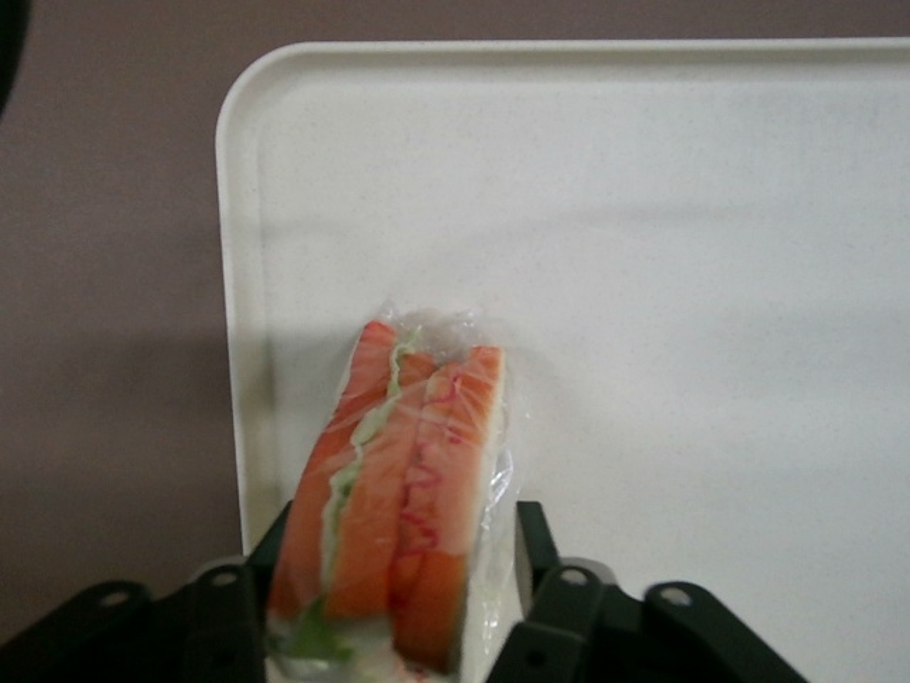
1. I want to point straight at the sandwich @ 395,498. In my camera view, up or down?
up
